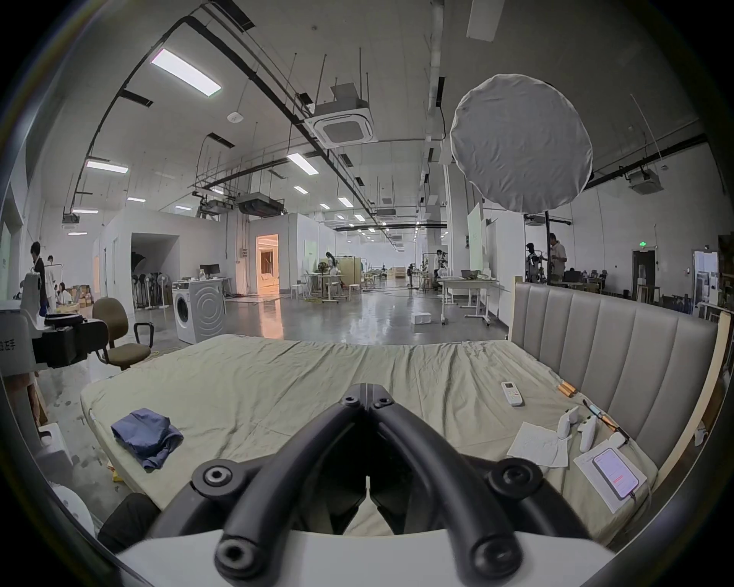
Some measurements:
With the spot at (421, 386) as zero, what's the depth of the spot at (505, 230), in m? 2.10 m
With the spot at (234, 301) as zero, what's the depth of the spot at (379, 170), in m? 1.27 m
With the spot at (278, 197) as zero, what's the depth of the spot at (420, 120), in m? -2.69 m
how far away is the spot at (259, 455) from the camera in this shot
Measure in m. 0.39 m
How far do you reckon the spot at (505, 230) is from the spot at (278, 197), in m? 7.66 m
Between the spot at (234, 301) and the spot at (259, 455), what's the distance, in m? 7.02 m
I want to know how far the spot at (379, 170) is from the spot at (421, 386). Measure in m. 8.38 m
